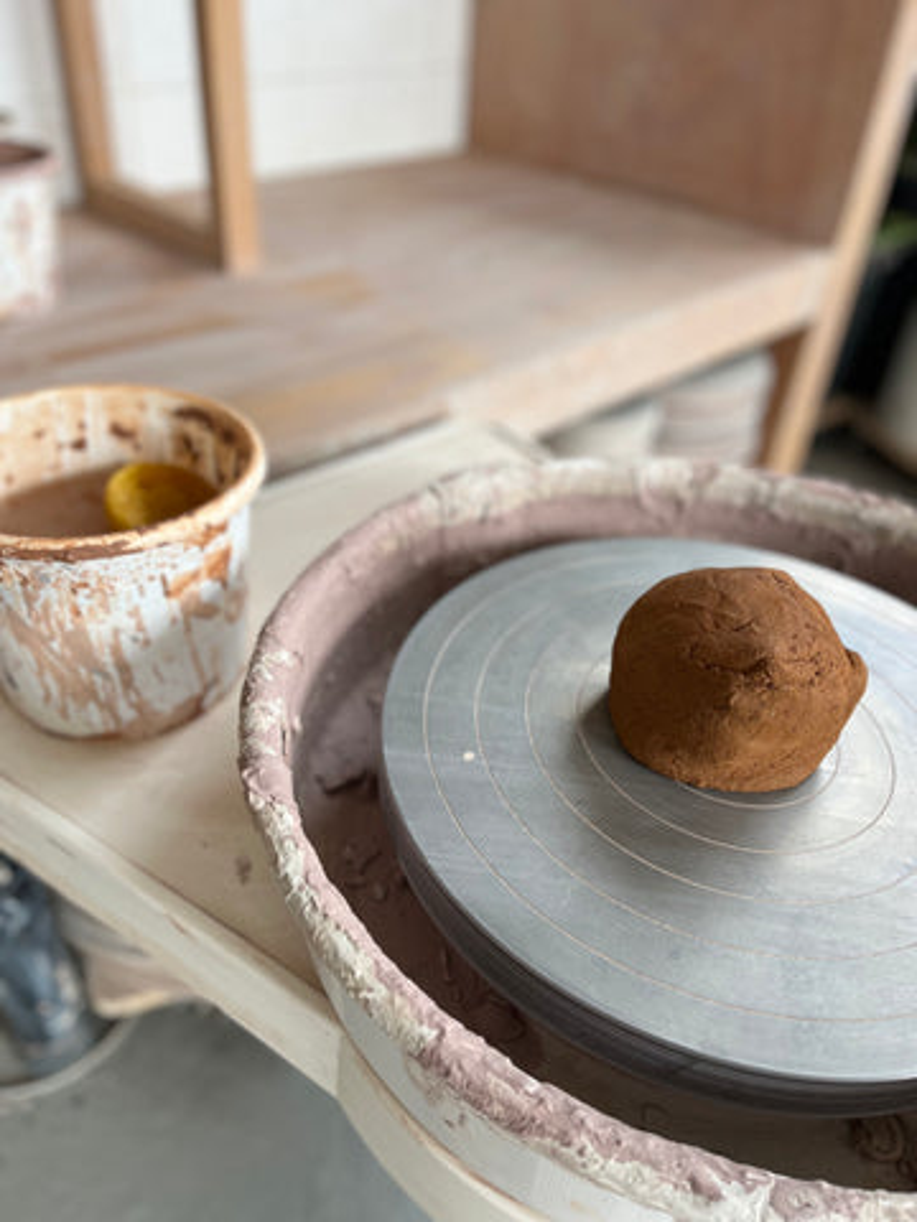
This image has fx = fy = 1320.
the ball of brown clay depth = 58.8 cm.
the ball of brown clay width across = 11.3 cm.
